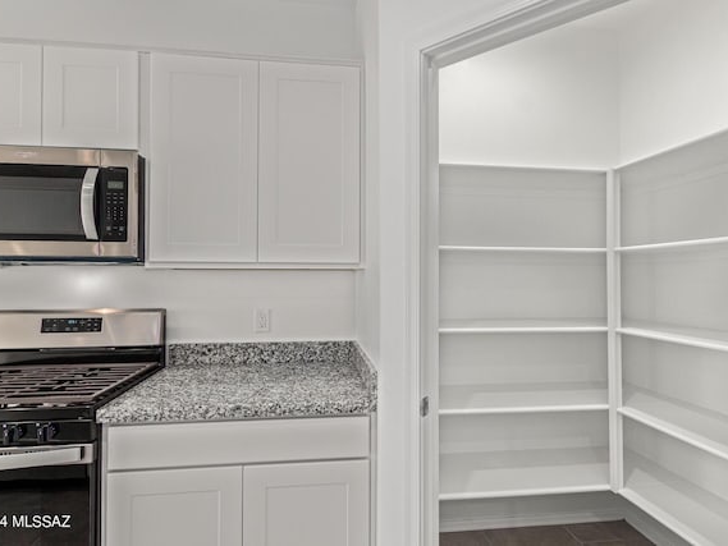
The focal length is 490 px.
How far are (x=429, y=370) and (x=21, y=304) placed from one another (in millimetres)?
1838

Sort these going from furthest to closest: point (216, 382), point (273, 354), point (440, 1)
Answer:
point (273, 354) > point (216, 382) > point (440, 1)

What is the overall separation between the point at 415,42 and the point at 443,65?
0.43ft

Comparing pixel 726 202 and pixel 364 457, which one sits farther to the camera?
pixel 726 202

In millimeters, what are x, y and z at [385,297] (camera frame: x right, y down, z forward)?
(74, 82, 1643)

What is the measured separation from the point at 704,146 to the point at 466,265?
117 cm

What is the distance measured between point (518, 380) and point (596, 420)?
1.63ft

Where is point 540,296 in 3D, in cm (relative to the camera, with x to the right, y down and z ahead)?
(95, 12, 259)

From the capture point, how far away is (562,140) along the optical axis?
8.77ft

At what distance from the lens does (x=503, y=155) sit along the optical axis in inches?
104

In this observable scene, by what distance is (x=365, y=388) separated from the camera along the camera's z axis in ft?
5.87

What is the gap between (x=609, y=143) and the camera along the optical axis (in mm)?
2697

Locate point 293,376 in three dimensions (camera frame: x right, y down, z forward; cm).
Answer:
(-29, 43, 203)

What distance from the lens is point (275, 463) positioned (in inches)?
63.6

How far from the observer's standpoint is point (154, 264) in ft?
6.41

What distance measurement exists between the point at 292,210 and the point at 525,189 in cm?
132

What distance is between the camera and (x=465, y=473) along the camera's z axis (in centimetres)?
252

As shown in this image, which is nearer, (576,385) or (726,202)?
(726,202)

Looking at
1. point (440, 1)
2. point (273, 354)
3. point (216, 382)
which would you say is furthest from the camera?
point (273, 354)

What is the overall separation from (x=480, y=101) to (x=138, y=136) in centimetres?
172

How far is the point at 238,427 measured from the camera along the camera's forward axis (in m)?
1.60

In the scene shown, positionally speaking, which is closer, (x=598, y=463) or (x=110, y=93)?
(x=110, y=93)

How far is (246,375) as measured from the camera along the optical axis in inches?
80.9
